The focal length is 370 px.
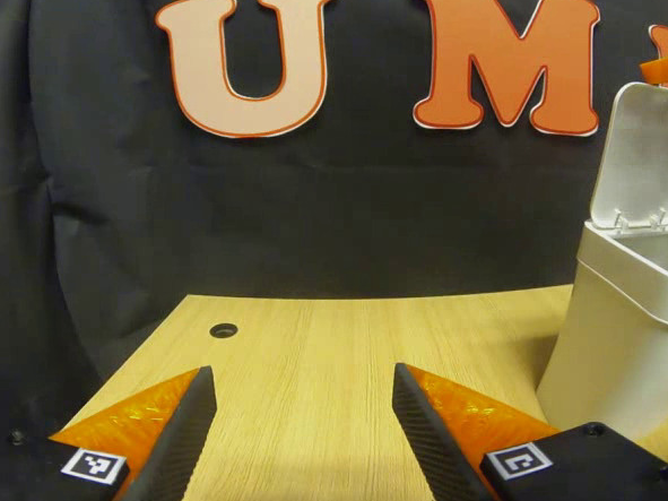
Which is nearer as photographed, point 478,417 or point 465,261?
point 478,417

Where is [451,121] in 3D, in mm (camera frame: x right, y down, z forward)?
(190, -225, 518)

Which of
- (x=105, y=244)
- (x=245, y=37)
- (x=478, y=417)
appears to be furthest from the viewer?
(x=105, y=244)

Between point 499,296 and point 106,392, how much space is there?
0.766 m

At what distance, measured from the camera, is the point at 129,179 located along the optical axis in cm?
57.6

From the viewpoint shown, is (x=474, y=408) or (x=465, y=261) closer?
(x=474, y=408)

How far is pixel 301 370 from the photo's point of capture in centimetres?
56.3

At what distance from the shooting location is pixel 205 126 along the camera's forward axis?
21.12 inches

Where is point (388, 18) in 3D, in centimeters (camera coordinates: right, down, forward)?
(9.3, -39.3, 44.1)

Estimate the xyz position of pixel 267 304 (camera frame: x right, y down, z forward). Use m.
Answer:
(-0.138, 0.132, 0.747)

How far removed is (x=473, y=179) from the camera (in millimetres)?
571

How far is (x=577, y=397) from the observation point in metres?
0.315

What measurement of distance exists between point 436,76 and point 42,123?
697 mm

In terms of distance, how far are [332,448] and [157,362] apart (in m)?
0.340

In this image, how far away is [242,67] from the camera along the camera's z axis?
0.488m

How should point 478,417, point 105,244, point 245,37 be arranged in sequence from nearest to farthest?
point 478,417 → point 245,37 → point 105,244

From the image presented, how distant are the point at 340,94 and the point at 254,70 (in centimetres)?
14.3

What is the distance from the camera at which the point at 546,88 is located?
0.476 m

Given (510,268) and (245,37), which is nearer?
(245,37)

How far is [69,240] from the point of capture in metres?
0.536

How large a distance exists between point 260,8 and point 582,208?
2.313 feet

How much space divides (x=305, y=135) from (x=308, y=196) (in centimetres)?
11.6

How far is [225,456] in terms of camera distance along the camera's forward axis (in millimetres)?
386
